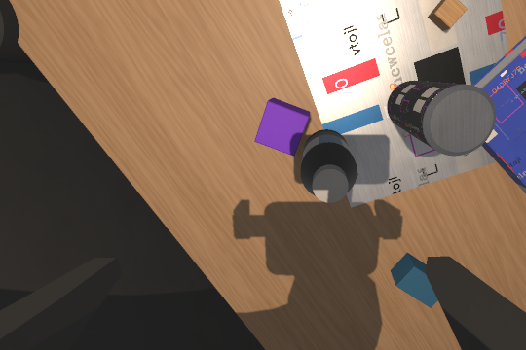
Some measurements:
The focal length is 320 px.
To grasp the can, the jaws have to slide right.
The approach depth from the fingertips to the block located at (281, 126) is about 233 mm.
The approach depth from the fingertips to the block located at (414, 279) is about 237 mm.
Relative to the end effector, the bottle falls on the right.
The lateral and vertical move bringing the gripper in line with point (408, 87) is 113 mm to the right and 48 mm up.
